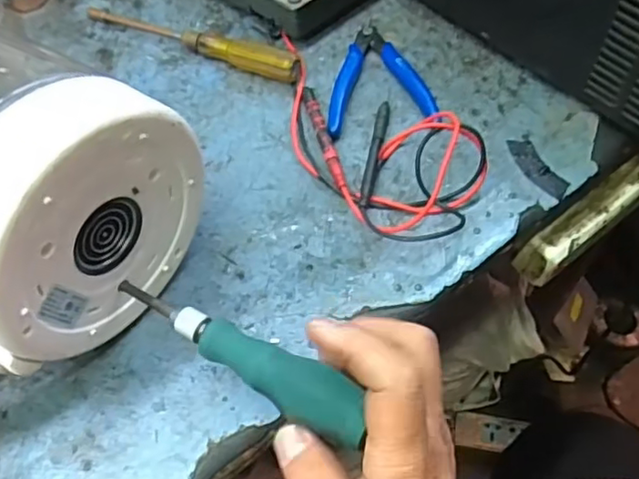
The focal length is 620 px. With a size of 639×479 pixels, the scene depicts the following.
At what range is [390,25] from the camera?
51.5 centimetres

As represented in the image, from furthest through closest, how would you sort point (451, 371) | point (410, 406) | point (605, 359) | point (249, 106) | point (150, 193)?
point (605, 359)
point (451, 371)
point (249, 106)
point (150, 193)
point (410, 406)

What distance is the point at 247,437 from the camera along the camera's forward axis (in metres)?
0.34

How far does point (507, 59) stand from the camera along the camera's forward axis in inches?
19.21

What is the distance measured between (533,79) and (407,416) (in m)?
0.32

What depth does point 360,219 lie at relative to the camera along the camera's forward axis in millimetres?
407

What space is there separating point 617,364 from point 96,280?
1084 mm

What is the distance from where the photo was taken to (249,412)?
34.3cm

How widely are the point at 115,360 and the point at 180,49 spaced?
0.894 ft

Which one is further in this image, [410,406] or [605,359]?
[605,359]

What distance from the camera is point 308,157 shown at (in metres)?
0.44

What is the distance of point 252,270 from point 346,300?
0.06 meters

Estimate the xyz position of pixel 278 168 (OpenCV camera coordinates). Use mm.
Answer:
(-29, -51, 444)

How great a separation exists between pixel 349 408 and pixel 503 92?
0.963 feet

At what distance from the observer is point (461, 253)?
39.5 cm

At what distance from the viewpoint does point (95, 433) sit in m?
0.35

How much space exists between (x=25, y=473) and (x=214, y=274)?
153mm

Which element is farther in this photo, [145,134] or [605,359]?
[605,359]

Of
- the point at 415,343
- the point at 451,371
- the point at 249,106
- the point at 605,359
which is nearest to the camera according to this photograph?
the point at 415,343

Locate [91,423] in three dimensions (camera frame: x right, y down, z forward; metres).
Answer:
(-0.129, 0.104, 0.352)

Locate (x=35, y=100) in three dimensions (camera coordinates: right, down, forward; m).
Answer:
(-0.125, -0.061, 0.275)

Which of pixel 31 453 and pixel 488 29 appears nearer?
pixel 31 453

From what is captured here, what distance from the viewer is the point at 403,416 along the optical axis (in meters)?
0.26
